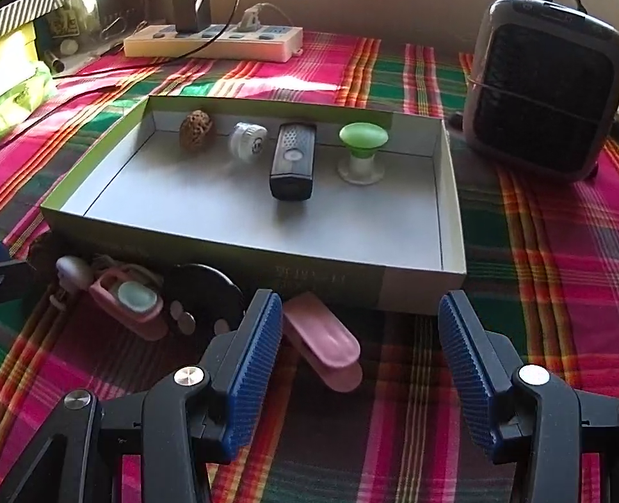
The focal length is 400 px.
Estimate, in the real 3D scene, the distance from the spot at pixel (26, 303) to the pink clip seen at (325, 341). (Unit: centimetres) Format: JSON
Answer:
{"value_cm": 18.3}
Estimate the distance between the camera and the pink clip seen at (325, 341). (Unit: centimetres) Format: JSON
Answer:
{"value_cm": 15.9}
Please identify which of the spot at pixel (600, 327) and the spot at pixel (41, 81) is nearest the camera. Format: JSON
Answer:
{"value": "spot at pixel (600, 327)"}
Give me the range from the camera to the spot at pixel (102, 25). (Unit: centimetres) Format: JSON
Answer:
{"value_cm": 51.5}
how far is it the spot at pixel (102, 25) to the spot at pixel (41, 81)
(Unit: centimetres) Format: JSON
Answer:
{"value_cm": 24.2}
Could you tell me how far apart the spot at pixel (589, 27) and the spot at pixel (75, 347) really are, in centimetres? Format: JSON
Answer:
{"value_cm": 36.6}
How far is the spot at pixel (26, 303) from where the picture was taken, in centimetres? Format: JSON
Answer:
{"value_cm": 19.4}
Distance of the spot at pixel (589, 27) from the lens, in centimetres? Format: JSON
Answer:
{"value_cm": 18.0}
